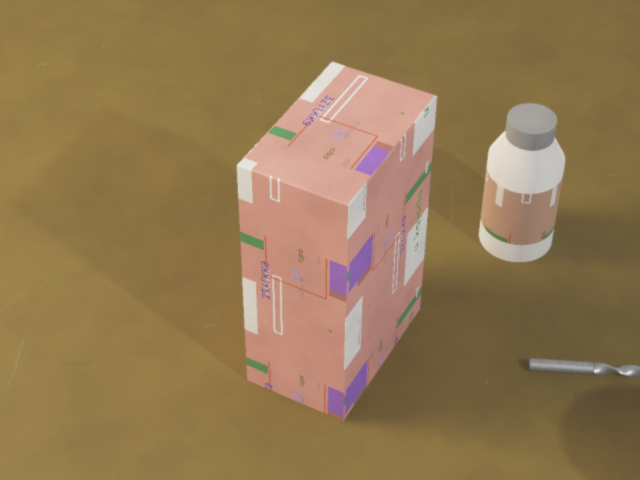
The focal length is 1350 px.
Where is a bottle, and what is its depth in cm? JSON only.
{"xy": [522, 186], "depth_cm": 82.3}
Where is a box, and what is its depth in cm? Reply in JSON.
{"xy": [334, 236], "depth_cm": 67.7}
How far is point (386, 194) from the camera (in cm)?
70.3
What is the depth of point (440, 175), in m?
0.93
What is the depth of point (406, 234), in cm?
75.8
